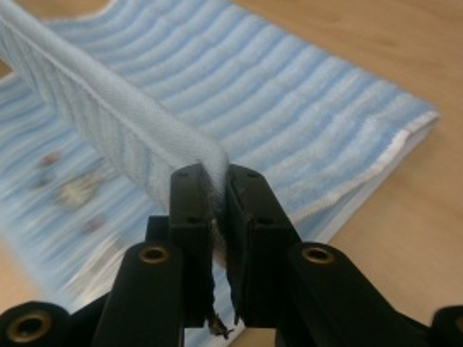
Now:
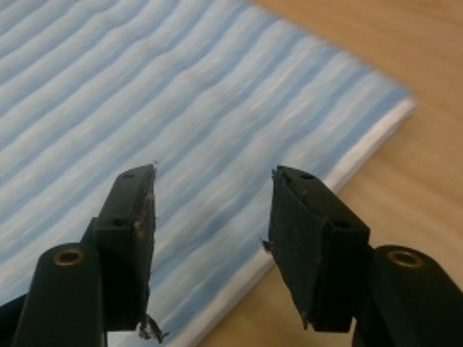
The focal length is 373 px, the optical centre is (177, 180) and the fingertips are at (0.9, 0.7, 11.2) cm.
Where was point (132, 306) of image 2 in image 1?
[203, 304]
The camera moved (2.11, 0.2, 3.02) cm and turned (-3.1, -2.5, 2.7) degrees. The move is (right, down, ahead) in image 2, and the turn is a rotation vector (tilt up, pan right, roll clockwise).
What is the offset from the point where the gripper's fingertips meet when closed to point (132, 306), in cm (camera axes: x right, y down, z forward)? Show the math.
In image 1: (203, 304)
Lens distortion: small
Corrected for the turn = (203, 304) rotated by (3.1, 2.5, -2.7) degrees = (224, 281)
Disparity in x = 224 - 132 = 92 px
Pixels from centre = 224 - 177 = 47 px
Depth = (focal length × move right - pixels from centre × move ahead) / disparity = (373 × 2.11 - 47 × 3.02) / 92 = (787.03 - 141.94) / 92 = 645.09 / 92 = 7.0 cm
Right of the camera = (x - centre x) × depth / focal length = (132 - 177) × 7.0 / 373 = -0.8 cm
Down from the camera = (y - centre y) × depth / focal length = (306 - 180) × 7.0 / 373 = 2.4 cm
Offset = (right, down, depth) - fingertips = (-0.8, 2.4, 7.0) - (0.9, 0.7, 11.2) = (-1.7, 1.7, -4.2) cm
Between the fingers? maybe
